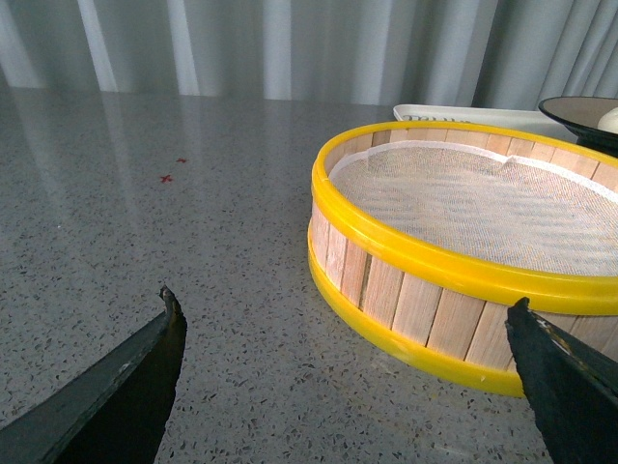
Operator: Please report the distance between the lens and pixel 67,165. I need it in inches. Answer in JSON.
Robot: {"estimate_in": 15.4}
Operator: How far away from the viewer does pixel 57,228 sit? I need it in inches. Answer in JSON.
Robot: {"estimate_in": 11.4}
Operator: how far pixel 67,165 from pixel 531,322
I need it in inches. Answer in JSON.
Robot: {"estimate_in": 17.1}
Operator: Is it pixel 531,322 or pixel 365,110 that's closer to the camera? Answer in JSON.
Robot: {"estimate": "pixel 531,322"}
